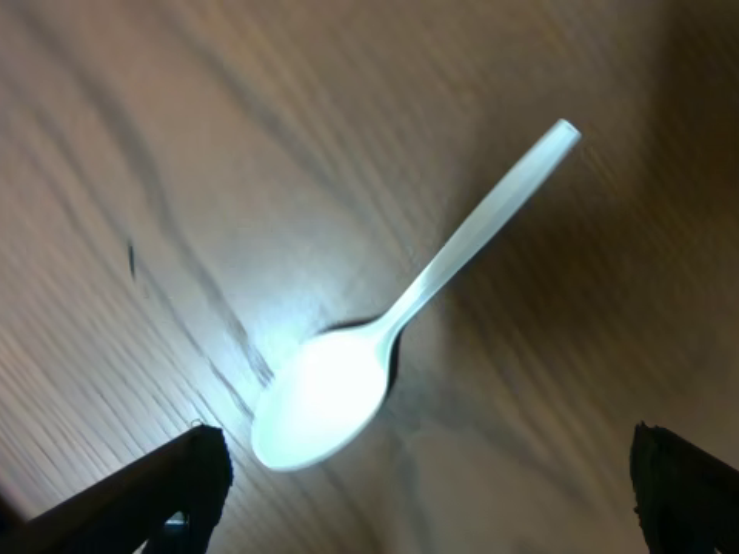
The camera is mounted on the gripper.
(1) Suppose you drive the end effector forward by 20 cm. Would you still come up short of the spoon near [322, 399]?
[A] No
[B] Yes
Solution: A
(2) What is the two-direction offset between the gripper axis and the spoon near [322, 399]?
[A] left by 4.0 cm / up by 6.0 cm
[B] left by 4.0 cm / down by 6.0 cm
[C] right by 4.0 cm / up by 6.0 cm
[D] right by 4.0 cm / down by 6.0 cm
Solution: B
